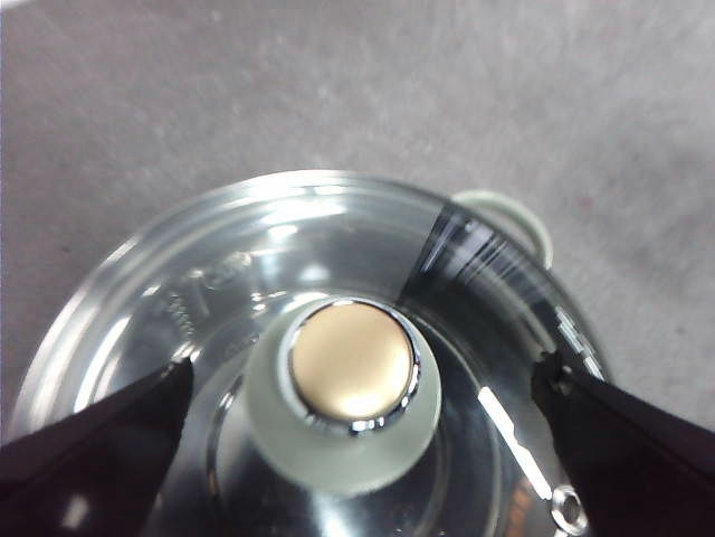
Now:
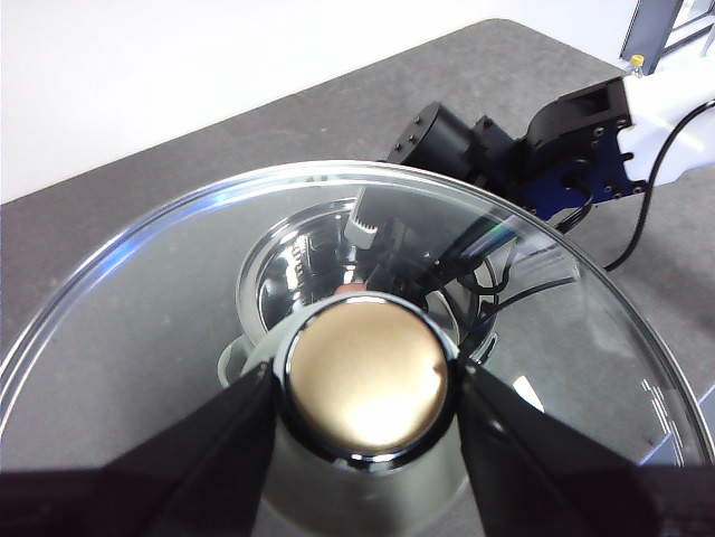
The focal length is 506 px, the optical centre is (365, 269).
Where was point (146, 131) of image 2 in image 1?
out of view
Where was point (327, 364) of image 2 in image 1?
moved
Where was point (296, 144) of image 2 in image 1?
[172, 35]
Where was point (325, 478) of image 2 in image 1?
moved
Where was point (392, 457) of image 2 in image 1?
moved
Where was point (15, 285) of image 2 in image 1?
out of view
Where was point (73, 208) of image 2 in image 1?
out of view
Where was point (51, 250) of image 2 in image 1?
out of view
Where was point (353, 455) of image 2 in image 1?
moved
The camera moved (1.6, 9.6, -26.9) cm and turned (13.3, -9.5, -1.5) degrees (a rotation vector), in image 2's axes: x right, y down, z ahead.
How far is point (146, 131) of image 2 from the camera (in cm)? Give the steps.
Same point in image 1: out of view, so can't triangulate
Depth by eye ≈ 81.4 cm
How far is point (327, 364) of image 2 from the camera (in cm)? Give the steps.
Same point in image 1: it moved, so can't triangulate
Depth by eye ≈ 11.2 cm
